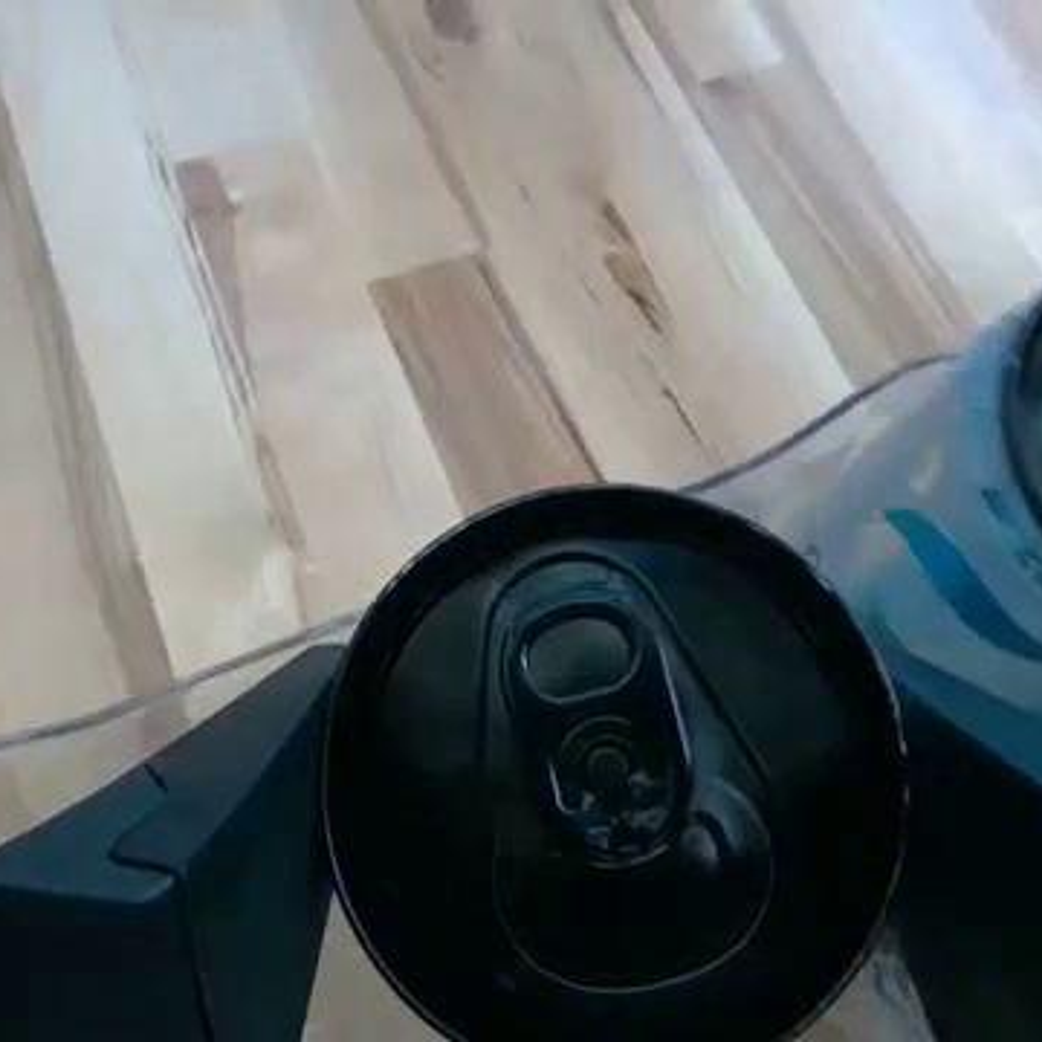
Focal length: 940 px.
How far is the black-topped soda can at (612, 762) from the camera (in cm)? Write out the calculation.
True span ≈ 5.4 cm
Endpoints: (325, 762), (901, 762)
Span in pixels = 901 - 325 = 576 px
Distance = focal length × true span / span in pixels = 940 × 5.4 / 576 = 8.8 cm
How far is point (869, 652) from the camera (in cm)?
8.9
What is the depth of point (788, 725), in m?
0.09
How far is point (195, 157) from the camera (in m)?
0.30
